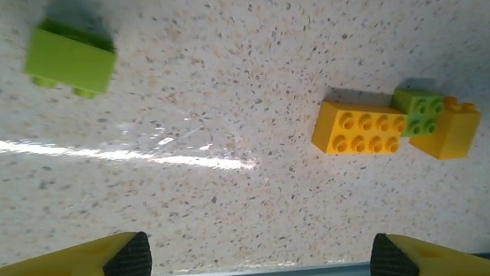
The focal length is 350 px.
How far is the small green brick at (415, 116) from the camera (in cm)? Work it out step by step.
True size: about 3.3 cm
Endpoints: (414, 135), (418, 90)
Size in pixels = sqrt((418 - 414)^2 + (135 - 90)^2) = 45 px
Depth = focal length * true size / size in pixels = 350 * 3.3 / 45 = 25.7 cm
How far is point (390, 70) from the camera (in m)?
0.249
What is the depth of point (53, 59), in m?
0.135
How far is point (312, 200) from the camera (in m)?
0.268
